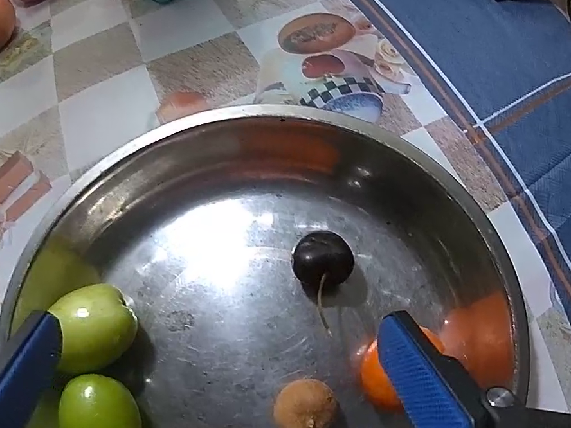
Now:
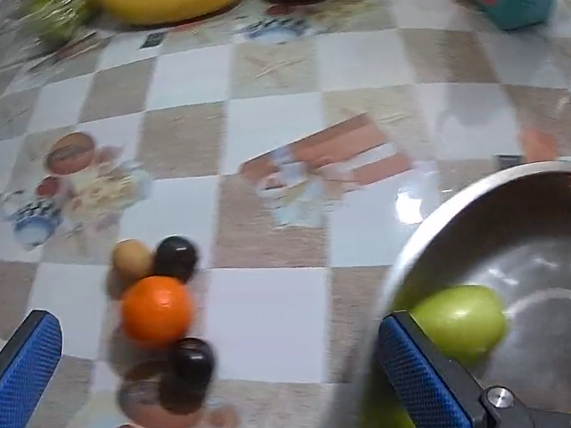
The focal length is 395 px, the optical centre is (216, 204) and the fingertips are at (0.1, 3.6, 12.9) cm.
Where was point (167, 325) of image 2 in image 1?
out of view
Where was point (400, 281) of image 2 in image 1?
[10, 306]
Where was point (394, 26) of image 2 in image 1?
[48, 53]
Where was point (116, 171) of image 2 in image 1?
out of view
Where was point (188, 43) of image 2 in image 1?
out of view
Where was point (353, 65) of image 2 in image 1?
[11, 109]
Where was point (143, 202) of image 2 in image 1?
out of view
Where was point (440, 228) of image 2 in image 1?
[39, 244]
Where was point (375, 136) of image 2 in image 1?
[23, 170]
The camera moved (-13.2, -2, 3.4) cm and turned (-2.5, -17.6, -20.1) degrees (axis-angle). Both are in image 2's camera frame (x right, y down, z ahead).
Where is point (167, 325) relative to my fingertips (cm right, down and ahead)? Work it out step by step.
Same point in image 1: out of view, so can't triangulate
Estimated depth ~ 18.6 cm
Right of the camera ~ -2.4 cm
Down from the camera ~ 5.9 cm
Offset = (right, down, depth) - fingertips = (-2.4, 5.9, 18.6) - (0.1, 3.6, 12.9) = (-2.5, 2.3, 5.7) cm
If I closed now, would that point be between the fingertips? no
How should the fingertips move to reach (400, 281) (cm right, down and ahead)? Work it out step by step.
Same point in image 1: (10, 306)
Lens distortion: too large to triangulate
Estimated depth ~ 15.7 cm
Right of the camera ~ 8.1 cm
Down from the camera ~ 3.4 cm
Offset = (right, down, depth) - fingertips = (8.1, 3.4, 15.7) - (0.1, 3.6, 12.9) = (8.0, -0.2, 2.8) cm
If I closed now, would that point be between the fingertips? no
